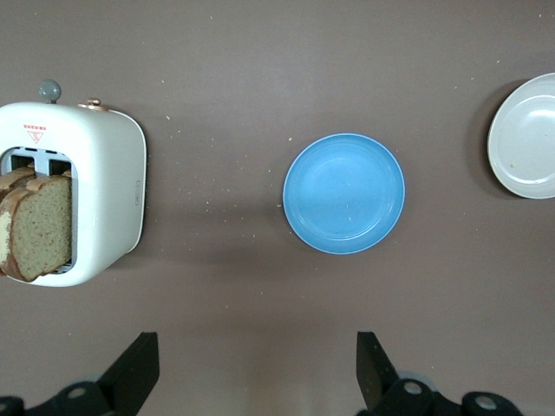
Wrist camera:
side shift to align with the toaster at (91, 140): 21 centimetres left
the bread slice at (35, 211) vs the blue plate at (343, 188) closer to fingers: The bread slice
Gripper-view vertical move to the toaster at (91, 140): Up
the toaster at (91, 140) approach depth from fingertips: 23 centimetres
